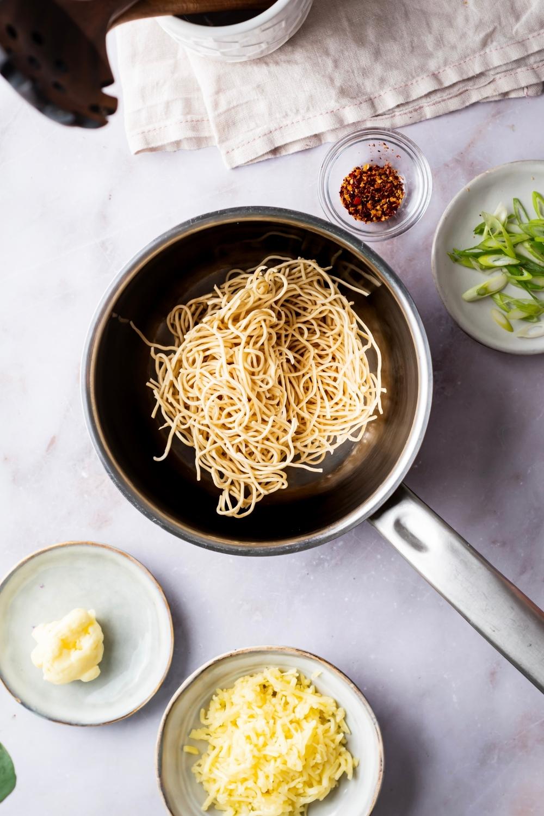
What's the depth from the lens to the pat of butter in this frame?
Roughly 53.6cm from the viewpoint.
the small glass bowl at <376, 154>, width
Around 6.2cm, I'd say.
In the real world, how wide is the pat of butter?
About 4.3cm, judging by the image.
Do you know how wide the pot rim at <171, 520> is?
16.9cm
